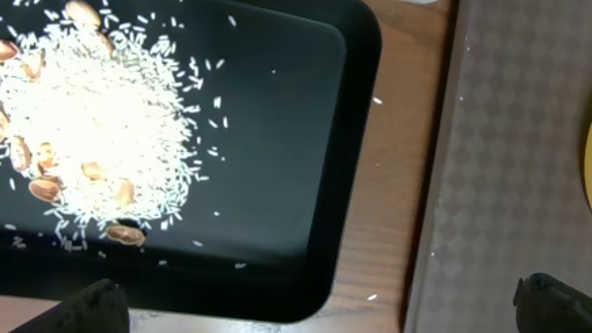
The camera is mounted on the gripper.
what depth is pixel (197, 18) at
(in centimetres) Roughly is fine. Approximately 26 cm
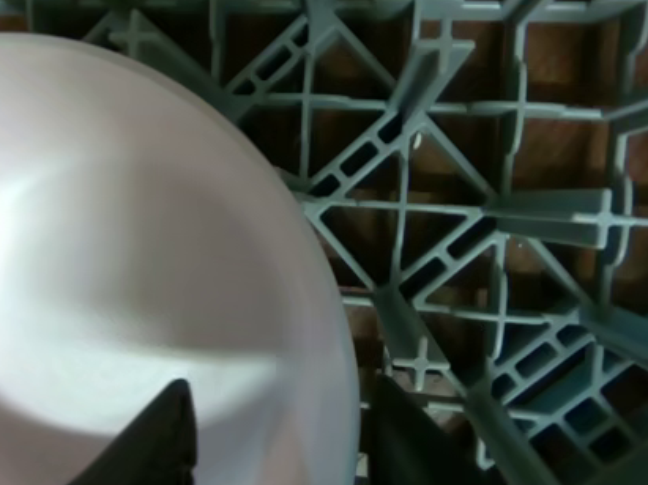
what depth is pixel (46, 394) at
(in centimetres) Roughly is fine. Approximately 14 cm
